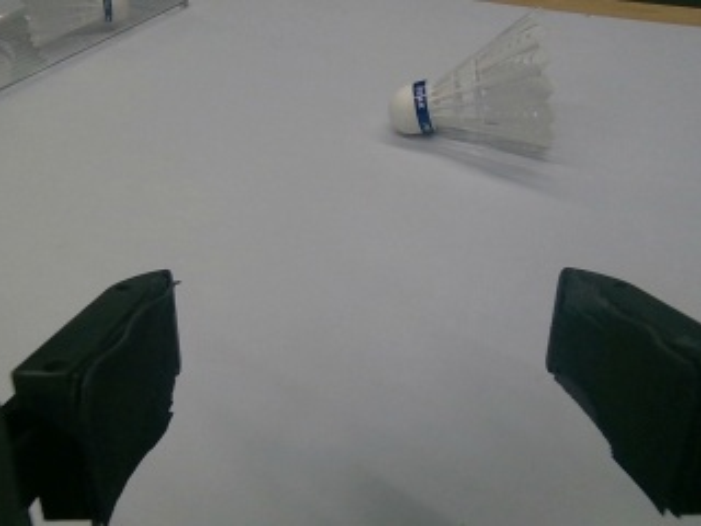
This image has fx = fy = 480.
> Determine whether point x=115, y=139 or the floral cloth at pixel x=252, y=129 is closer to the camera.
There isn't a floral cloth in this view.
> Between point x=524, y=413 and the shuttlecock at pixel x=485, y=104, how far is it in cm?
The distance is about 14.5 centimeters.
